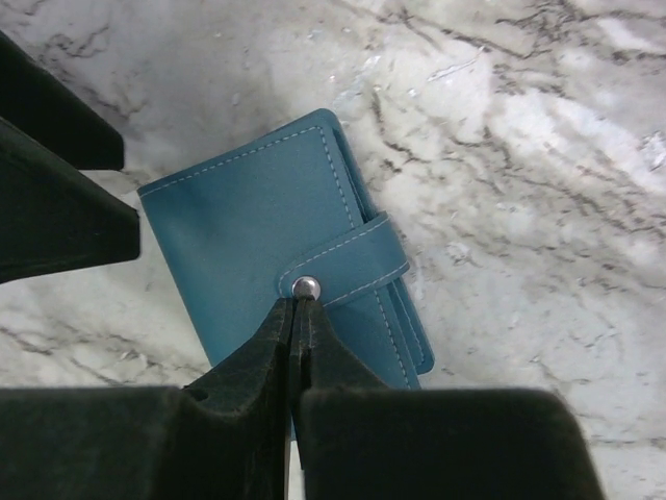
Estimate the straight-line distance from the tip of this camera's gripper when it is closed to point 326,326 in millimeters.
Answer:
35

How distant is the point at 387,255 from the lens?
0.150m

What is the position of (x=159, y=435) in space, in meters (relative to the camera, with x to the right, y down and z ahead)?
(-0.012, 0.013, 0.031)

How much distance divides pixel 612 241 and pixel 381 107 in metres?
0.090

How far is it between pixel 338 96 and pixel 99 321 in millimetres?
144

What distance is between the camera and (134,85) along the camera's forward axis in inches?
6.87

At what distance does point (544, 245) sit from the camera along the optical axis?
0.157m

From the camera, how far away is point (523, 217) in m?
0.157

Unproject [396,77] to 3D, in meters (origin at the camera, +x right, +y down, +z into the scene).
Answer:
(0.022, -0.059, 0.156)

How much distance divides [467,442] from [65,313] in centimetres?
21.7

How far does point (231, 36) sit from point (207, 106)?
0.027m

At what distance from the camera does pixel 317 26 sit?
0.516 ft

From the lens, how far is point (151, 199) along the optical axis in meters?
0.153

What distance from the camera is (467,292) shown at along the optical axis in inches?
6.51

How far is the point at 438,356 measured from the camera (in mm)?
172

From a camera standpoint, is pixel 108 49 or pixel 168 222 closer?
pixel 168 222

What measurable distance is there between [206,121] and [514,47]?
111 millimetres

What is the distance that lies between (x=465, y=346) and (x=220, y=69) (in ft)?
0.453

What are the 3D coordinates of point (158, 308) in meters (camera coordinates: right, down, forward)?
(-0.075, 0.025, 0.192)

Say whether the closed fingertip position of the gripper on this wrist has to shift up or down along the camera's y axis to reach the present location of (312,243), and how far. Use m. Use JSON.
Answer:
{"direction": "up", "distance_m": 0.022}

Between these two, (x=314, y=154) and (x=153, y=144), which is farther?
(x=153, y=144)

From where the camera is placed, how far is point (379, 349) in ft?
0.501

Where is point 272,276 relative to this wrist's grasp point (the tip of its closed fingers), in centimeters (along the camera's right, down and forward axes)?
(-0.9, -1.0, 0.4)

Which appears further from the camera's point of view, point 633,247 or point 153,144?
point 153,144

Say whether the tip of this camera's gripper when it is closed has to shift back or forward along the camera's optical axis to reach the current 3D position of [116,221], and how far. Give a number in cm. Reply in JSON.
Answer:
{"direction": "back", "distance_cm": 3.9}
